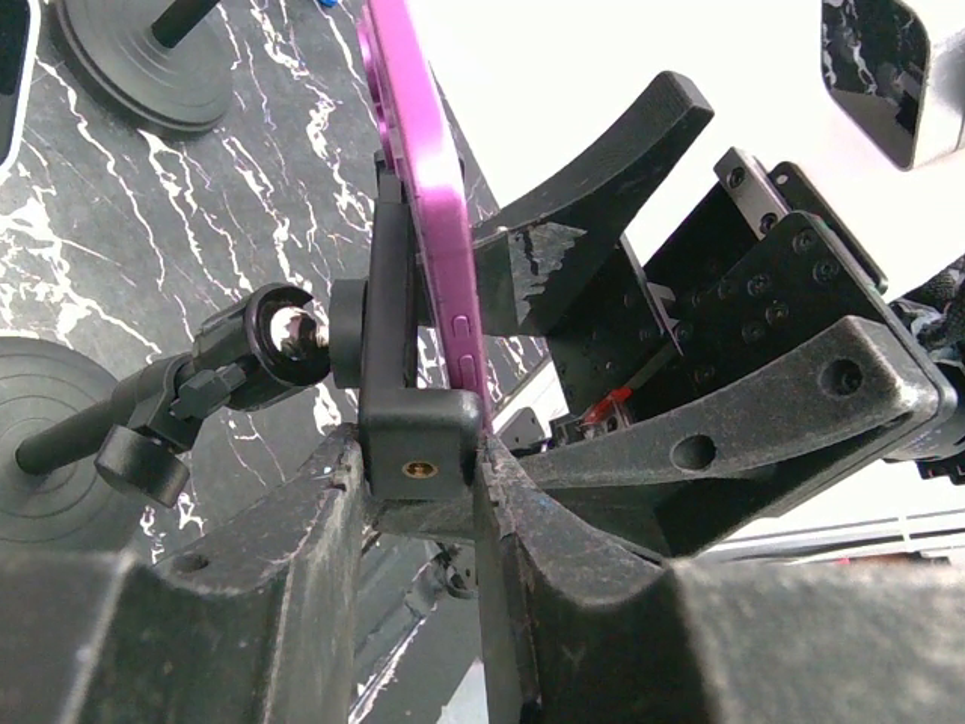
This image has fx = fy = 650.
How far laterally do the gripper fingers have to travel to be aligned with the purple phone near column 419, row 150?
right: 0.1 cm
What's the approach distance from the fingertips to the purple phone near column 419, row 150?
1.0 cm
